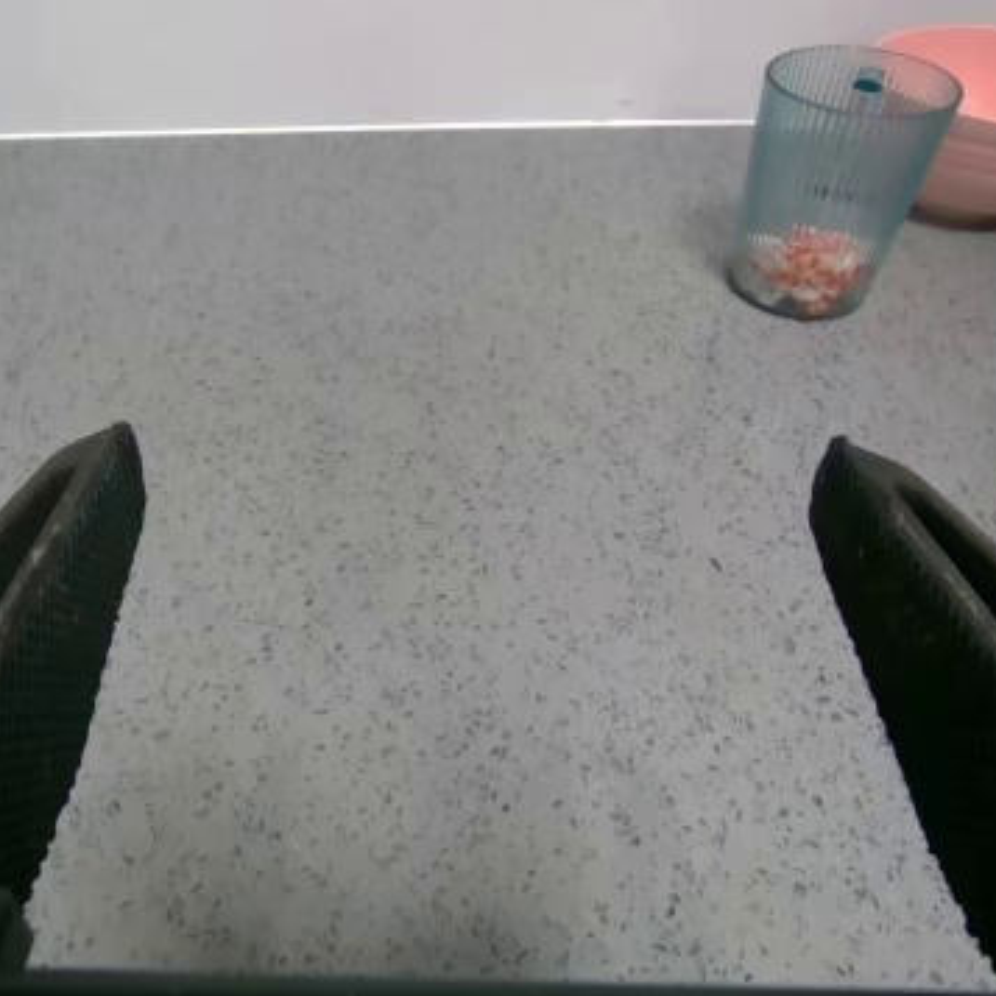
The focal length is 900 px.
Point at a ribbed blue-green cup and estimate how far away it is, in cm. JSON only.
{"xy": [832, 235], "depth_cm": 42.5}
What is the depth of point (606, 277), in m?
0.493
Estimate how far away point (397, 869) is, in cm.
26.6
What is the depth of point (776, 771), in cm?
28.7
